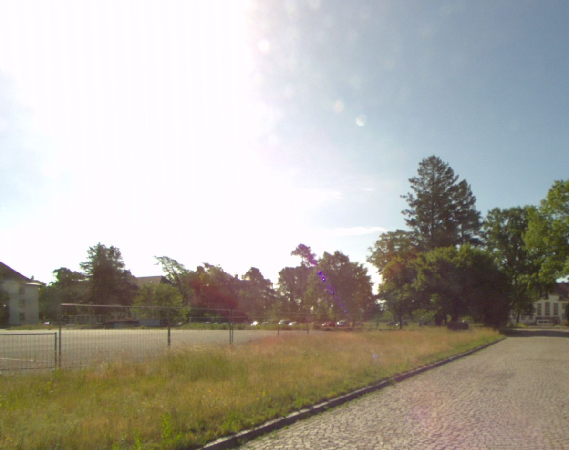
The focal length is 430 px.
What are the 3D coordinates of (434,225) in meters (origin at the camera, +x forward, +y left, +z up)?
(74.13, -26.37, -0.06)

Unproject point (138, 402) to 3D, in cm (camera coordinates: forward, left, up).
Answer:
(721, 237, -294)

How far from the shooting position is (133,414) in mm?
6653

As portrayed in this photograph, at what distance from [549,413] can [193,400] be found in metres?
6.58

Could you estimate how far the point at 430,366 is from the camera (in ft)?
47.8

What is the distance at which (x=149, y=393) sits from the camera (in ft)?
28.9

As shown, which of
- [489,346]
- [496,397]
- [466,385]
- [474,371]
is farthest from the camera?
[489,346]

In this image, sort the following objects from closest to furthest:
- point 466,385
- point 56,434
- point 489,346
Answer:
point 56,434 < point 466,385 < point 489,346

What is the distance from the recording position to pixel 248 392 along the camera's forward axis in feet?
28.0

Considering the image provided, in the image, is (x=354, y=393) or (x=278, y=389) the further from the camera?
(x=354, y=393)

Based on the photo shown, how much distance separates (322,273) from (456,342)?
3892cm

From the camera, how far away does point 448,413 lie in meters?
6.99

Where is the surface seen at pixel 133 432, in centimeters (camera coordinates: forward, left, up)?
(558, 194, -268)

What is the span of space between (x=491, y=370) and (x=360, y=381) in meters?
6.01

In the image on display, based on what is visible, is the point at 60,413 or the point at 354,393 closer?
the point at 60,413

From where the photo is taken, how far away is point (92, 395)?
28.2 feet

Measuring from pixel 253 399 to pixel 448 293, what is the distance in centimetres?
4702

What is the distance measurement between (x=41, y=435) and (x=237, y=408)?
2822mm

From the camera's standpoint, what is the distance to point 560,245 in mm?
42825

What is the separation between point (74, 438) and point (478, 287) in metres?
50.6

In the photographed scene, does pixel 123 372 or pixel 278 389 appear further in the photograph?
pixel 123 372

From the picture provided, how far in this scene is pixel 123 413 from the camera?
687 cm

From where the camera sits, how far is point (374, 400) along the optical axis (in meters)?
9.08
